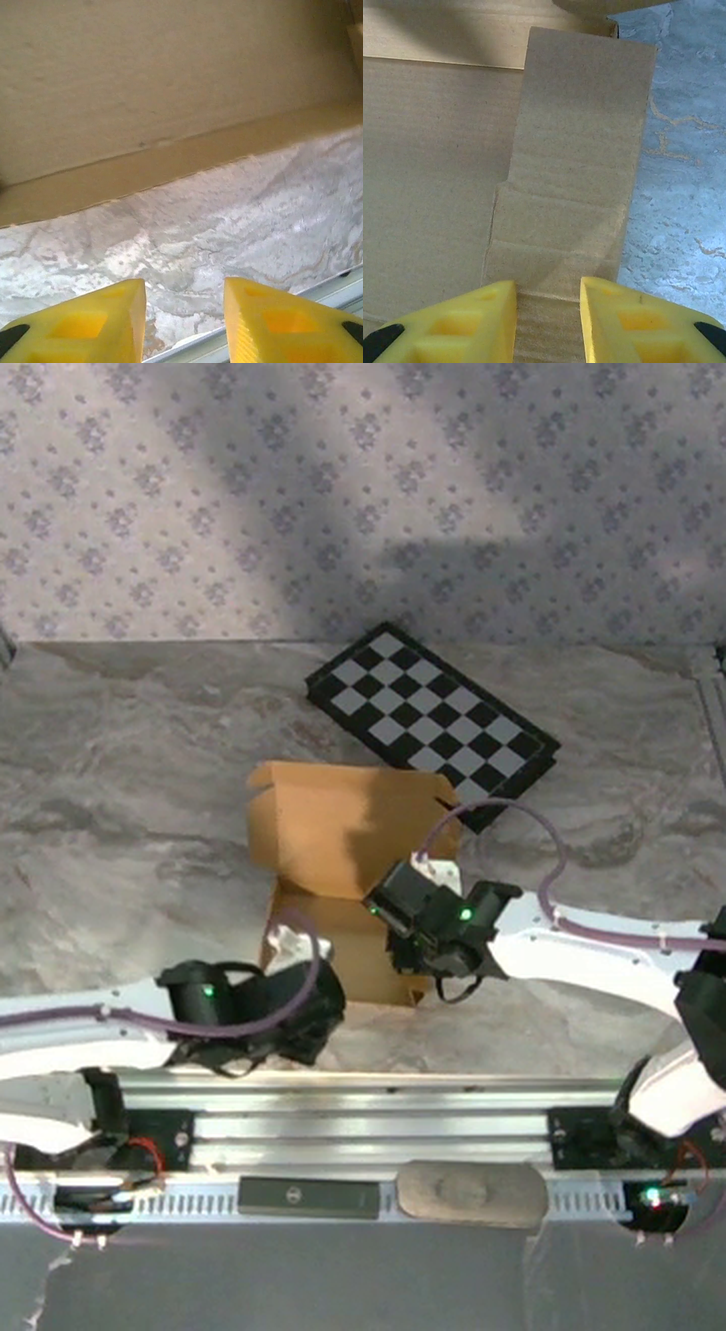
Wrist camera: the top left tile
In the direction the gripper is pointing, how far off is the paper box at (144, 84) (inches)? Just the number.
3.1
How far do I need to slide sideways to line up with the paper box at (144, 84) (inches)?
left by 0.7
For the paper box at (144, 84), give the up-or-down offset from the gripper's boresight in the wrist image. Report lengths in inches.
up by 2.1
